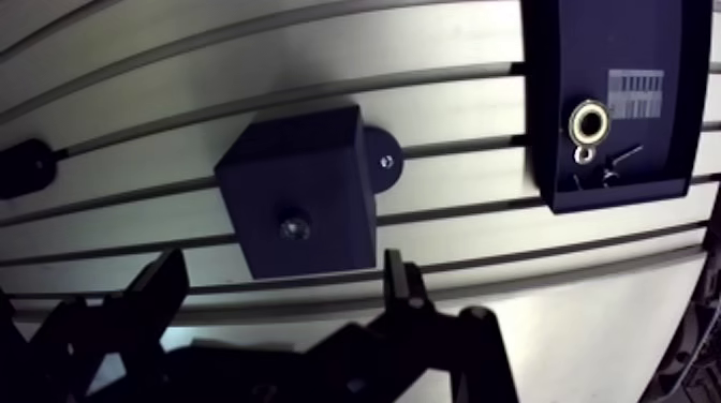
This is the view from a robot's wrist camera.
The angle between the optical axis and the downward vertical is 30°.
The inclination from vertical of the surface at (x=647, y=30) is 90°.
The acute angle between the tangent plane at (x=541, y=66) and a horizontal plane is 80°.
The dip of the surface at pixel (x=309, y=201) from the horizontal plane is 1°.
